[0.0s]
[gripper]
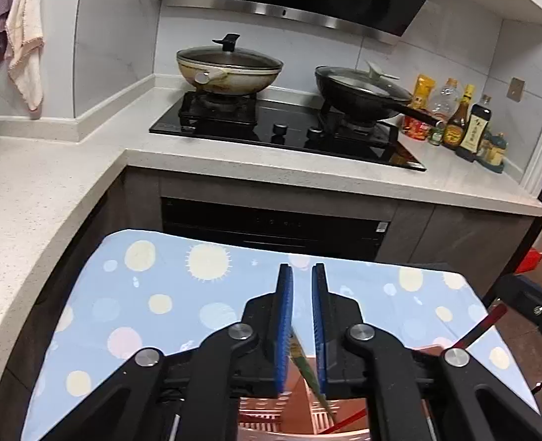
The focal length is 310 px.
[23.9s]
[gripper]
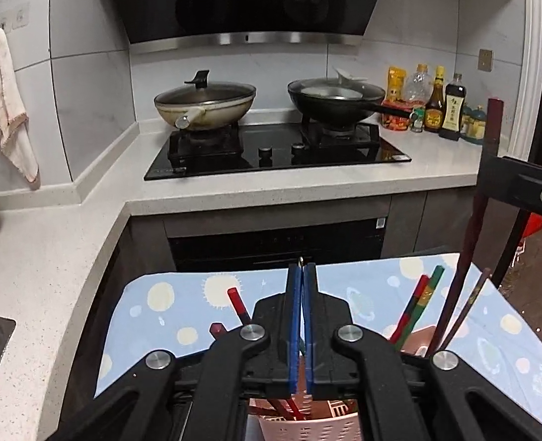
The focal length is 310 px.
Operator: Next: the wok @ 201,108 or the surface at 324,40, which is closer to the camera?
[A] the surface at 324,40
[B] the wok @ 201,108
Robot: B
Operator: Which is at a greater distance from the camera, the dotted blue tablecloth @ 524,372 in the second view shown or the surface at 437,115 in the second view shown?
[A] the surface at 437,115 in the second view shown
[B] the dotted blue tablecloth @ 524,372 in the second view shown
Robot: A
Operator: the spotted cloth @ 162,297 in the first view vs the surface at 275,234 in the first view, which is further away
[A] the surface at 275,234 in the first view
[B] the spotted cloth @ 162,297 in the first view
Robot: A
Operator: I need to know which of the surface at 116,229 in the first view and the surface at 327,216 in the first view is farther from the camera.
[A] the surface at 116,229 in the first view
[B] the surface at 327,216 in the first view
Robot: B
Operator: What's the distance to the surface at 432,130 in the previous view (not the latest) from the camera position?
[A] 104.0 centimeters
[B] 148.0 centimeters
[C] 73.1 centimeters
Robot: A
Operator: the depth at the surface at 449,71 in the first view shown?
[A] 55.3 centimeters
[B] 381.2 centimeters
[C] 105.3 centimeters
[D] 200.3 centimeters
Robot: C
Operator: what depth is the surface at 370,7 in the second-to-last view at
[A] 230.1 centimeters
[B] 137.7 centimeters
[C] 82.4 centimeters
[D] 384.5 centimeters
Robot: C
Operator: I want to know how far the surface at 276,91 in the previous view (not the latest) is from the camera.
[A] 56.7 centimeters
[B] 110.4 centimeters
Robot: B
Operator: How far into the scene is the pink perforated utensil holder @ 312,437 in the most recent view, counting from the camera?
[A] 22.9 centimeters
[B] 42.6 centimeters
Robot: A
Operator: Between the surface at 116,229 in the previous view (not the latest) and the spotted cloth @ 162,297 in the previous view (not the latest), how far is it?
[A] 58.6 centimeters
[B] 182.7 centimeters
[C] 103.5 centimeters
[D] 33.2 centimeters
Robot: D
